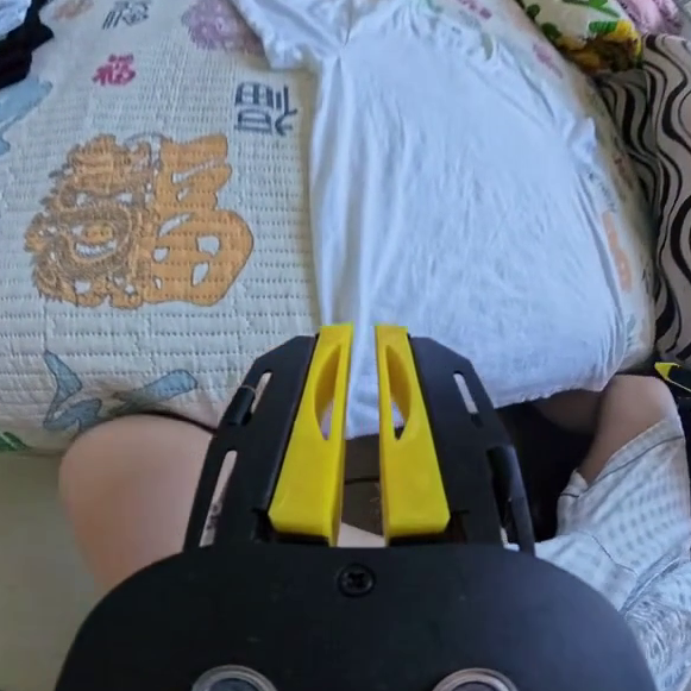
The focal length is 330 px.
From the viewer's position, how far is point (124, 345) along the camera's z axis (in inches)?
9.27

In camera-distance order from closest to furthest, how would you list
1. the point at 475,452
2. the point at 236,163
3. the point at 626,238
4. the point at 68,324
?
the point at 475,452 < the point at 68,324 < the point at 236,163 < the point at 626,238

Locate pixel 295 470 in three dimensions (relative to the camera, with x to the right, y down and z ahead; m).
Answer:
(-0.012, 0.028, 0.074)

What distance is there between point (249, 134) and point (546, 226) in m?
0.467

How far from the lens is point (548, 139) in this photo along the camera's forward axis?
52.0cm

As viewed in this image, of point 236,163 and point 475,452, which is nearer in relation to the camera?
point 475,452

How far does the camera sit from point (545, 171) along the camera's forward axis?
0.489m

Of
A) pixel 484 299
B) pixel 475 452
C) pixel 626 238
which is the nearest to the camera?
pixel 475 452

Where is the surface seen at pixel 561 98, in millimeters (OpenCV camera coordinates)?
(565, -646, 609)

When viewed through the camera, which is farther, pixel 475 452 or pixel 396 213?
pixel 396 213

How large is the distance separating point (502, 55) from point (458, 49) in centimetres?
17.8

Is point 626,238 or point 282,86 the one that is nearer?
point 282,86

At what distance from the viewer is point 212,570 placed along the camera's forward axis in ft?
0.164

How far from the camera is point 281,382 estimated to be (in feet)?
0.314

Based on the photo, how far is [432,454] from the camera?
7.5cm

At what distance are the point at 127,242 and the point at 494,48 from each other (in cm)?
81.9

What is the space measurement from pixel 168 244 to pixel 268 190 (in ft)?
0.354

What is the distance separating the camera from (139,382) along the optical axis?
0.800ft

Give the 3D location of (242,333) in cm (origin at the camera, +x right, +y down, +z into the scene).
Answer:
(-8.7, -0.9, 27.6)

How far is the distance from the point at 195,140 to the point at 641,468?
715 mm

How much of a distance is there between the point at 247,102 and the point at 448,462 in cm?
39.0

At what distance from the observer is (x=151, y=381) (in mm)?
248

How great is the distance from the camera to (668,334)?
0.549 metres
